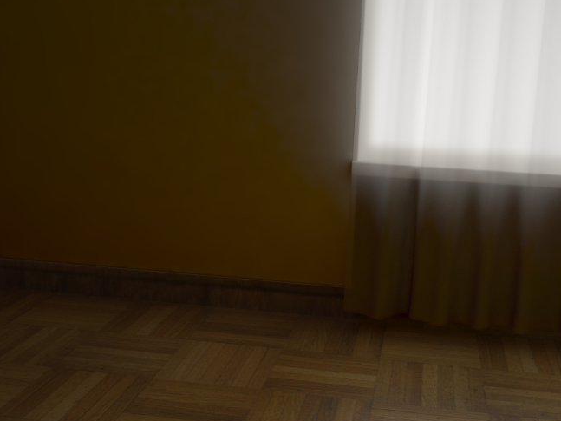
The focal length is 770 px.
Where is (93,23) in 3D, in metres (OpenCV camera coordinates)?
(-0.57, -0.57, 2.31)

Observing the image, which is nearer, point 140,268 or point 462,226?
point 462,226

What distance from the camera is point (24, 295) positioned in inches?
96.7

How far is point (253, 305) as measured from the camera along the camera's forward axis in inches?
93.5

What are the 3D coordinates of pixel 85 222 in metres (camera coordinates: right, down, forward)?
(-0.61, 0.04, 2.44)

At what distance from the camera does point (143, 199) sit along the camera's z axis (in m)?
2.39

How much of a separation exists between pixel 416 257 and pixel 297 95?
22.9 inches

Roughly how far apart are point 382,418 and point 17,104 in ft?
4.88

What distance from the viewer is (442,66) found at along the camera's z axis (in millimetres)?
2051

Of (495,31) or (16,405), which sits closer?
(16,405)

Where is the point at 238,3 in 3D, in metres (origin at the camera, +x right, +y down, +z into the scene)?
(-0.12, -0.61, 2.22)

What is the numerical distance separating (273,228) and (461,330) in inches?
24.8

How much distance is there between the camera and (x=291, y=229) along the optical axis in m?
2.31

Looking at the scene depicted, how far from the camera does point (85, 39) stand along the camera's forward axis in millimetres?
2329

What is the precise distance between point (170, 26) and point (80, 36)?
0.94 feet

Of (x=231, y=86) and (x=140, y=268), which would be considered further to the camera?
(x=140, y=268)

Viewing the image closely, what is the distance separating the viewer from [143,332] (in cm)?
216

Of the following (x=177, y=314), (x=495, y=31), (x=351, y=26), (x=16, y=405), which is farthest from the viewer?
(x=177, y=314)

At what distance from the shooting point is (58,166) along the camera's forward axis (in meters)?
2.42

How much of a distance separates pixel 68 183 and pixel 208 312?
1.97 feet

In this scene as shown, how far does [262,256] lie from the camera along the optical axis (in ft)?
7.70

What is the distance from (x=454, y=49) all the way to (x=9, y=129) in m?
1.39

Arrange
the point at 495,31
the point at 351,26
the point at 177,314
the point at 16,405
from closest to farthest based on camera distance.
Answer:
the point at 16,405
the point at 495,31
the point at 351,26
the point at 177,314
